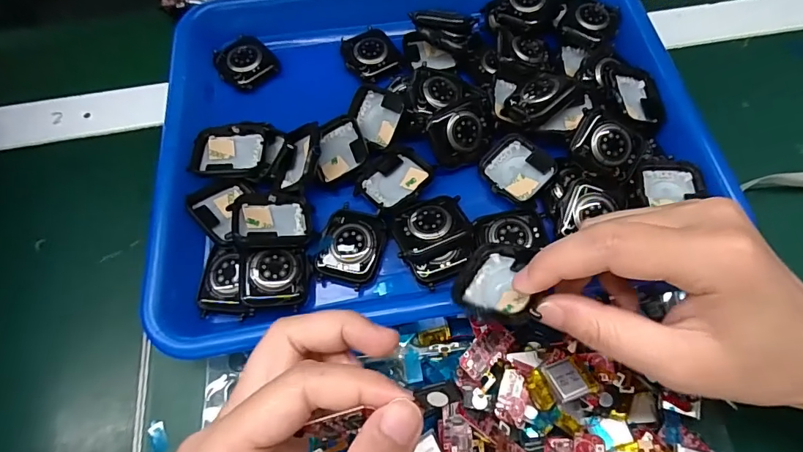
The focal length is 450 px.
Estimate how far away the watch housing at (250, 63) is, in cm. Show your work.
Edge pixels: (223, 80), (269, 49)
Real span ≈ 3.9 cm
Span in pixels = √((269 − 223)² + (80 − 49)²) = 55 px
Distance = focal length × real span ÷ span in pixels = 450 × 3.9 ÷ 55 = 31.9 cm
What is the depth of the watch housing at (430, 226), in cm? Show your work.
Edge pixels: (394, 239), (462, 210)
Real span ≈ 4.2 cm
Span in pixels = √((462 − 394)² + (239 − 210)²) = 74 px
Distance = focal length × real span ÷ span in pixels = 450 × 4.2 ÷ 74 = 25.5 cm
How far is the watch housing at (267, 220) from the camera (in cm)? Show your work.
Edge pixels: (231, 220), (312, 220)
Real span ≈ 4.6 cm
Span in pixels = 312 − 231 = 81 px
Distance = focal length × real span ÷ span in pixels = 450 × 4.6 ÷ 81 = 25.6 cm
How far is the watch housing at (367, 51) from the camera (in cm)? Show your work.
Edge pixels: (346, 66), (392, 42)
Real span ≈ 3.7 cm
Span in pixels = √((392 − 346)² + (66 − 42)²) = 52 px
Distance = focal length × real span ÷ span in pixels = 450 × 3.7 ÷ 52 = 32.0 cm
